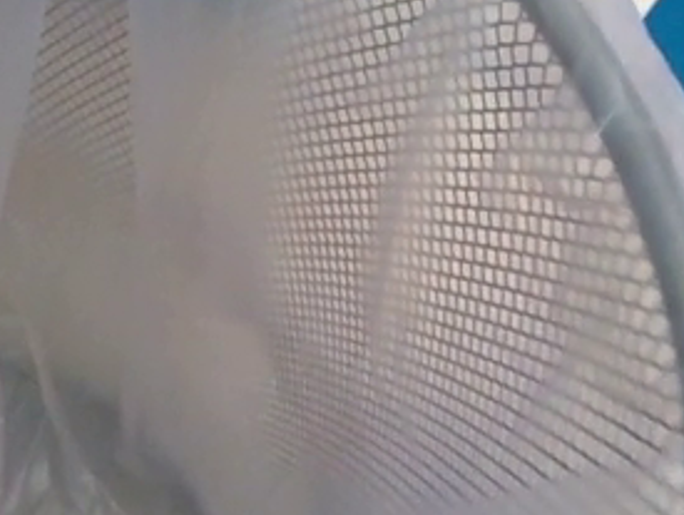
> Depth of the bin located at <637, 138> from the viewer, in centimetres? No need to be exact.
I'd say 15 cm.
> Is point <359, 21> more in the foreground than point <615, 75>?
no
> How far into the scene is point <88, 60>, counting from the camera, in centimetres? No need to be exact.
Its depth is about 21 cm.
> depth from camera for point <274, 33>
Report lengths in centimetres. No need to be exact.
That's 19 cm.
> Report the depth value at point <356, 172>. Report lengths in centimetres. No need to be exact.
Close to 19 cm.
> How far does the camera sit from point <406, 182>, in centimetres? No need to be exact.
Roughly 19 cm from the viewpoint.
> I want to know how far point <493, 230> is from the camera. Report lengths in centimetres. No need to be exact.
About 17 cm.
